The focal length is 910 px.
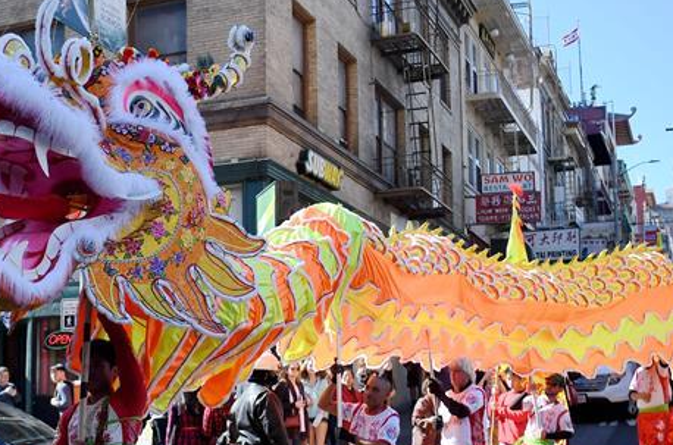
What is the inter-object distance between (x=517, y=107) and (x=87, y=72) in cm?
3070

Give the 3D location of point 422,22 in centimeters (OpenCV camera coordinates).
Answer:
(207, -487, 2265)

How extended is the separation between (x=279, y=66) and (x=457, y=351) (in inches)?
339

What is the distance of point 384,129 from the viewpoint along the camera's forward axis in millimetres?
20835

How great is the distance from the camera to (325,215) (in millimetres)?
6765

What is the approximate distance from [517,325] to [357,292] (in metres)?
1.73

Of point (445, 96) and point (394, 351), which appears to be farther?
point (445, 96)

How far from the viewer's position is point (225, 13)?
588 inches

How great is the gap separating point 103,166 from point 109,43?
22.8ft

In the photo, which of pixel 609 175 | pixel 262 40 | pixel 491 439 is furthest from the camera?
pixel 609 175

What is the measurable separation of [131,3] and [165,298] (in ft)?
39.8

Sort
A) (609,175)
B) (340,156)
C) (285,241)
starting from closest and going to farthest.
1. (285,241)
2. (340,156)
3. (609,175)

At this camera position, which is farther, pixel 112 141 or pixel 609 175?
pixel 609 175

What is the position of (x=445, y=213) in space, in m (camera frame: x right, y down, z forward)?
(2.69, -0.21, 23.01)

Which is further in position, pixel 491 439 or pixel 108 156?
pixel 491 439

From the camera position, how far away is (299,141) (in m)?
15.7

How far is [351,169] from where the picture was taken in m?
18.3

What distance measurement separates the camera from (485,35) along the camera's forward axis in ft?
105

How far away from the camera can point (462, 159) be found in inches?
1061

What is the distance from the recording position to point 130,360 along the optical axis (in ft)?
16.0

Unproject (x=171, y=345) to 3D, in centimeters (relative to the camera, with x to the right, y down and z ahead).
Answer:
(-94, 71, 512)

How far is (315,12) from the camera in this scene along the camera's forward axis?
16809 millimetres

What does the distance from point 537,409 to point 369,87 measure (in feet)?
37.9
